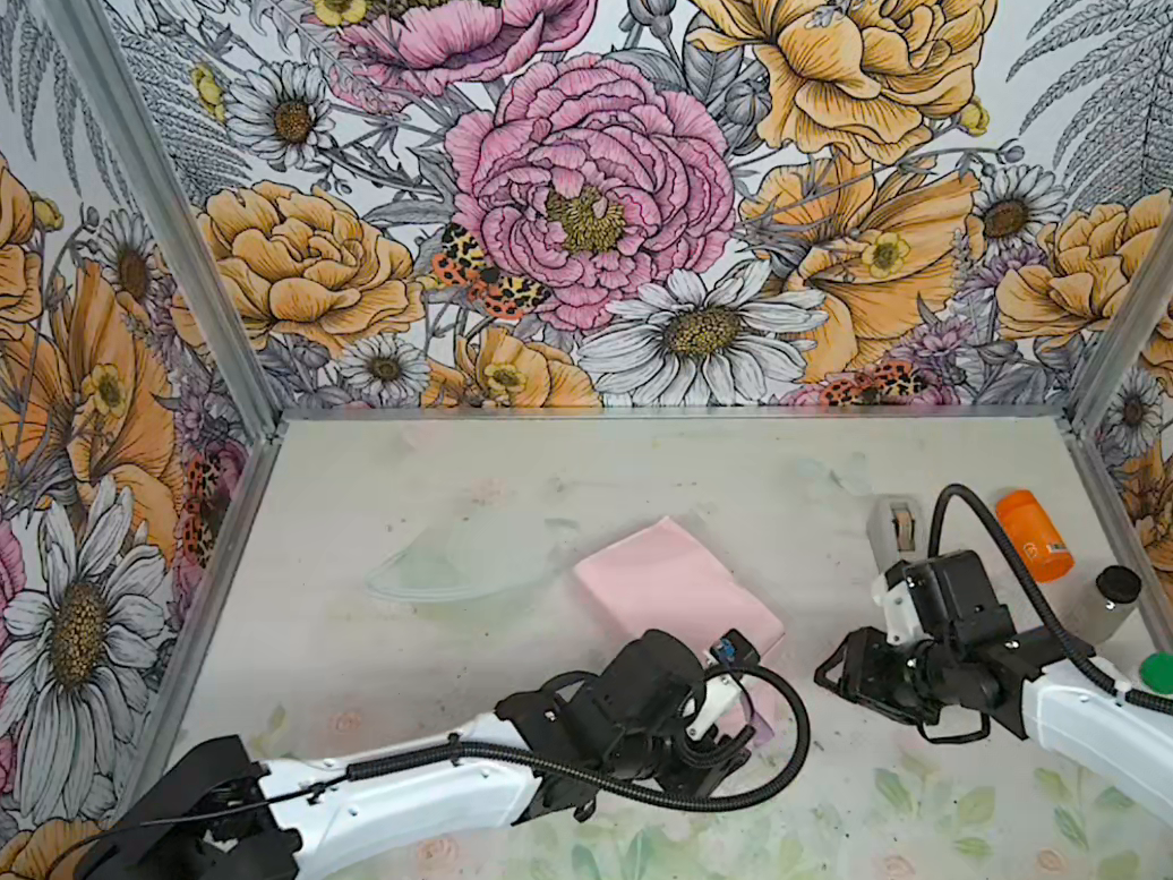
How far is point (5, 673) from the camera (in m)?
0.767
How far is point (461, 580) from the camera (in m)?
1.074
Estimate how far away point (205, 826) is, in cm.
44.5
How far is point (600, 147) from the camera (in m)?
0.986
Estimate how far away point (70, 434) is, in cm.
86.1
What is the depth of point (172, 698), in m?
1.007
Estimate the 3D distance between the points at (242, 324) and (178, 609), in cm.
38.9
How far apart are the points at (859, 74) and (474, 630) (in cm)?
75.8
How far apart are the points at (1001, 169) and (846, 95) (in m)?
0.213
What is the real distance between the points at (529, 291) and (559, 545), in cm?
33.6
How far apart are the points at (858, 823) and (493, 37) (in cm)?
89.5
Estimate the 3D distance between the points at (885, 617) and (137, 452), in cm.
83.9
